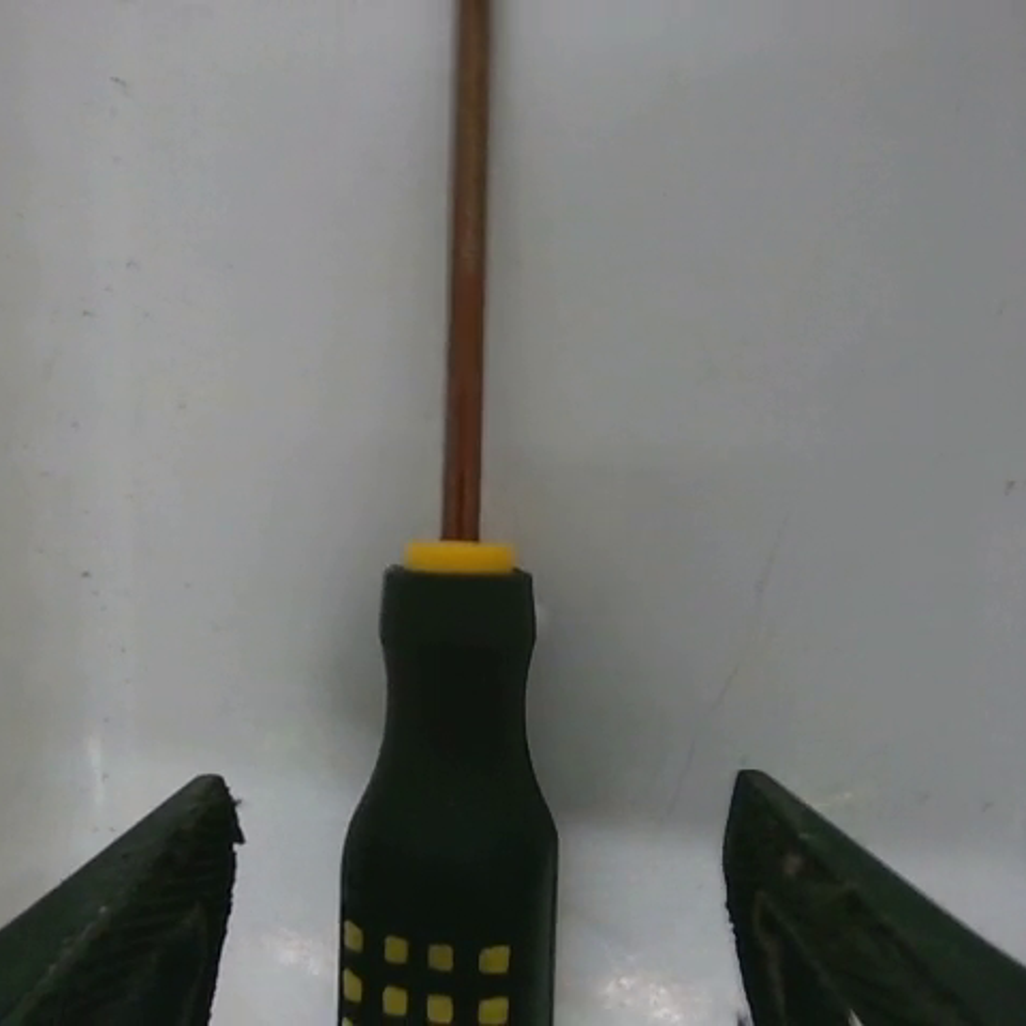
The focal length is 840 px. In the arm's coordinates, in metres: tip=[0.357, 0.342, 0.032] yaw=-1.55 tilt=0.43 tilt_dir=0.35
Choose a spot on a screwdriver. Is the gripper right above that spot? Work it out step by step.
Screwdriver: pixel (452, 843)
Spot straight below the gripper: (481, 819)
Offset right in the picture ≈ -0.002 m
Offset up in the picture ≈ 0.000 m
Picture right, in the arm's axes = (cos(yaw), sin(yaw)) = (cos(-1.55), sin(-1.55)) = (0.021, -1.000)
Picture up, in the arm's axes = (-sin(yaw), cos(yaw)) = (1.000, 0.021)
Move = offset right · picture right + offset up · picture up = -0.002 · (0.021, -1.000) + 0.000 · (1.000, 0.021) = (0.000, 0.002) m
Target = tip + move = (0.357, 0.342) + (0.000, 0.002) = (0.357, 0.344) m
Distance to move = √(0.000² + 0.002²) = 0.002 m
Lined up (within 0.02 m)? 0.002 < 0.02, so yes
